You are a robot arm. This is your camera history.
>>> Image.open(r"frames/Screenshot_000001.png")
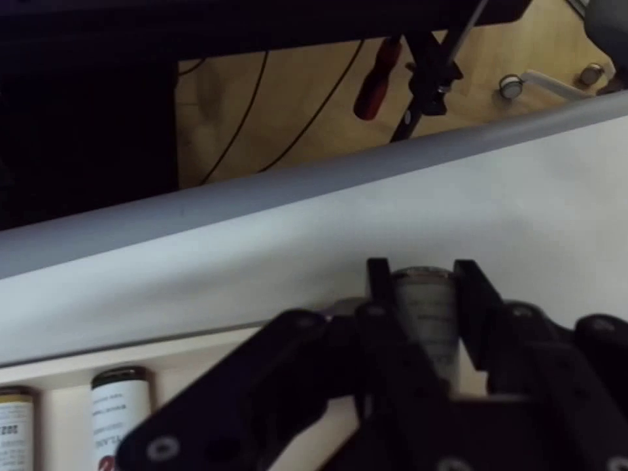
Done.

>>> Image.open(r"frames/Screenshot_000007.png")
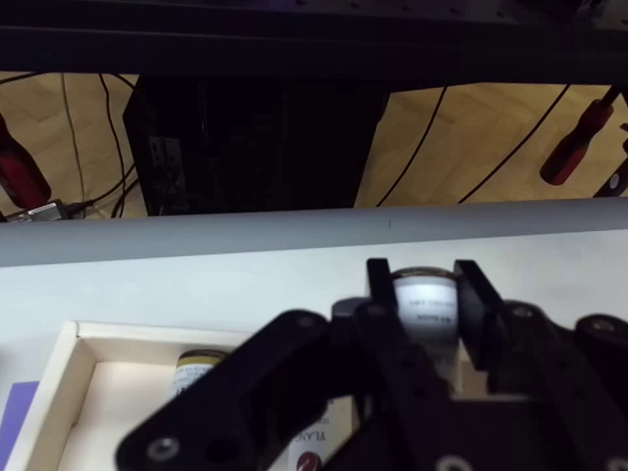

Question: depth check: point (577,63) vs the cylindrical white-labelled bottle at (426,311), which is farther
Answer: point (577,63)

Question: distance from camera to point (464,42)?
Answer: 28 cm

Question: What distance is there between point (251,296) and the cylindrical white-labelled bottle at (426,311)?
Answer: 11 cm

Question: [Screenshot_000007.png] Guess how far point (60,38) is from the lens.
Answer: 24 cm

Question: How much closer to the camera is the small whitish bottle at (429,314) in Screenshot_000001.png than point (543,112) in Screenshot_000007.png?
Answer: 142 cm

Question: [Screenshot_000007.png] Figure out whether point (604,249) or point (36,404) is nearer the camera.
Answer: point (36,404)

